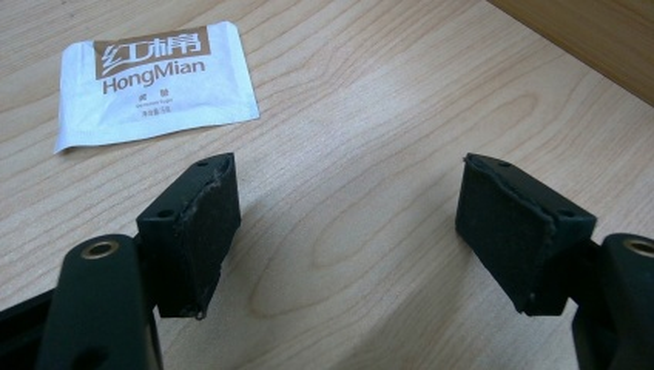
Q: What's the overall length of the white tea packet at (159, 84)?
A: 6.8 cm
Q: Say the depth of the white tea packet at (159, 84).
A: 11.9 cm
